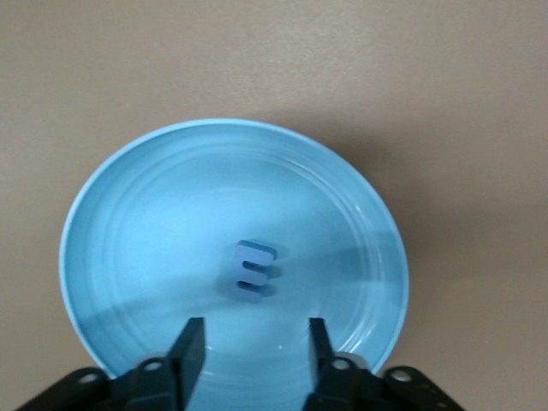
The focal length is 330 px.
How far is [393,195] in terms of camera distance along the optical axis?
192 millimetres

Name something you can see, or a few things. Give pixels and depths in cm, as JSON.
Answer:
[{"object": "round mid-blue shallow plate", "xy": [129, 215], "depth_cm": 19.4}]

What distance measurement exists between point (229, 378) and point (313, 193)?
14.0cm

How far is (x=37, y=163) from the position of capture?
19.6cm

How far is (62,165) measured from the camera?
195 mm

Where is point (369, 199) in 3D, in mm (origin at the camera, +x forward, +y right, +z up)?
(167, 47, 5)

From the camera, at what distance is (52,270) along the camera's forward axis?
216 mm

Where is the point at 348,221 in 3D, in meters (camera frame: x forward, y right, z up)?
(0.184, 0.040, -0.007)

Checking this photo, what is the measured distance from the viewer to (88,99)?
0.603 ft

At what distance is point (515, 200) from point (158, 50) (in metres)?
0.216

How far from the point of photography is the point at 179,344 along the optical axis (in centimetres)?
13.1

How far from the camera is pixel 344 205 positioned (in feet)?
0.592

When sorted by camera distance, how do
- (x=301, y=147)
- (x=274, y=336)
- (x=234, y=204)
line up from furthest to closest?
1. (x=274, y=336)
2. (x=234, y=204)
3. (x=301, y=147)

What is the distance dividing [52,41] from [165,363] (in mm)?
176

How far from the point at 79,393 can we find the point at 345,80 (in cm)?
17.4

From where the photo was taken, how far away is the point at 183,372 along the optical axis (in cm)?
12.3

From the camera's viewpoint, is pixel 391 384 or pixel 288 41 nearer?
pixel 391 384

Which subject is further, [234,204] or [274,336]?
[274,336]
